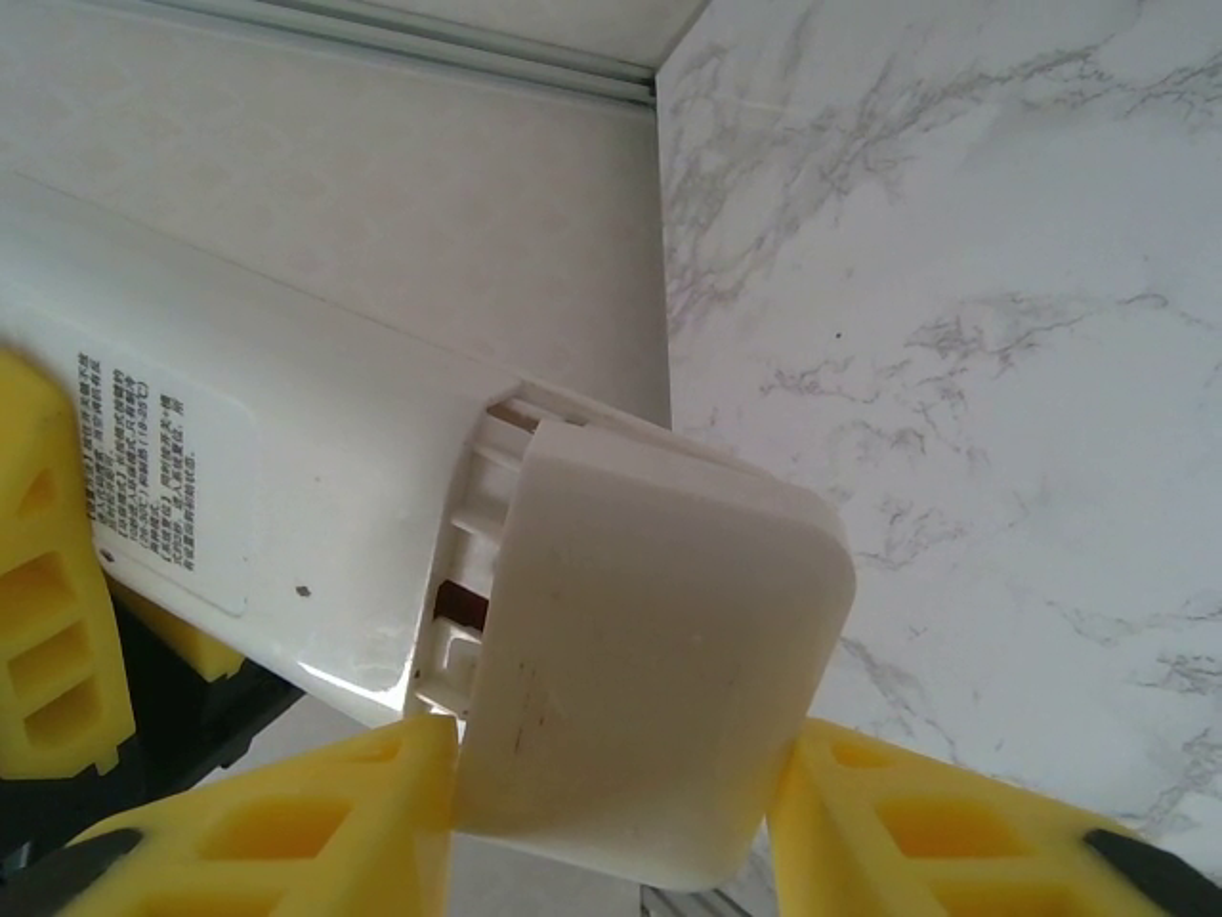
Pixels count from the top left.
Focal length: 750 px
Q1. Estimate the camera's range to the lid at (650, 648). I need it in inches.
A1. The depth is 3.0 in.

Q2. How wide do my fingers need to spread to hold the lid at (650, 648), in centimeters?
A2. Around 3.5 cm, I'd say.

